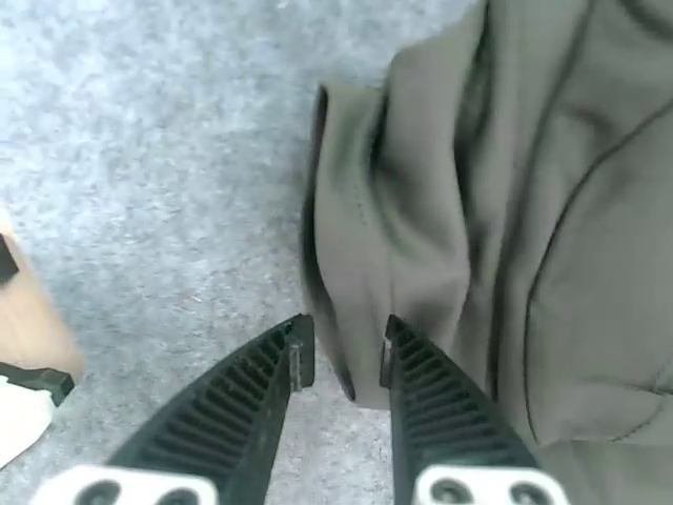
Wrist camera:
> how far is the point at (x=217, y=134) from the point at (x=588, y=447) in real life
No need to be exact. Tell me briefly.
About 0.16 m apart.
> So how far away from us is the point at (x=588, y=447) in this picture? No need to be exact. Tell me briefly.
0.16 m or so.
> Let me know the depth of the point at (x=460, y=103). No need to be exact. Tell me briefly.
Looks like 0.12 m.
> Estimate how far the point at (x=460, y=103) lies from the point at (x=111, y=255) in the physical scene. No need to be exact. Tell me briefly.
Roughly 0.11 m.
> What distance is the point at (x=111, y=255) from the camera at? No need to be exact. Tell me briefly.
Roughly 0.15 m.
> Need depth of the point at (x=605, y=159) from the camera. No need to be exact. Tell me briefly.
Its depth is about 0.13 m.
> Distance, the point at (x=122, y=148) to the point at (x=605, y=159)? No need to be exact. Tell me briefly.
Best guess: 0.13 m.
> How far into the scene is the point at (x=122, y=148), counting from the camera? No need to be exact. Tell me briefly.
About 0.13 m.
